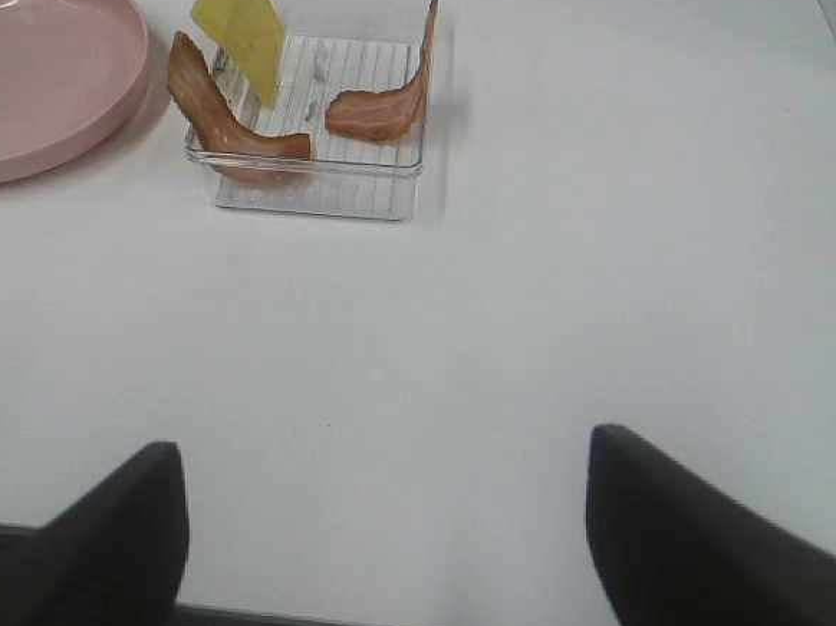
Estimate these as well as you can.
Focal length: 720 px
gripper line to the bacon strip seen at (371, 115), vertical (wrist cam) ... 17 mm up
the cheese seen at (234, 13) L-R distance from jaws ... 80 mm left
the bacon strip seen at (371, 115) depth (from camera) ... 459 mm
wrist image vertical delta from the tool axis to the cheese seen at (234, 13) ... 77 mm up
jaw tips to the cheese seen at (234, 13) forward along the tool axis ... 386 mm
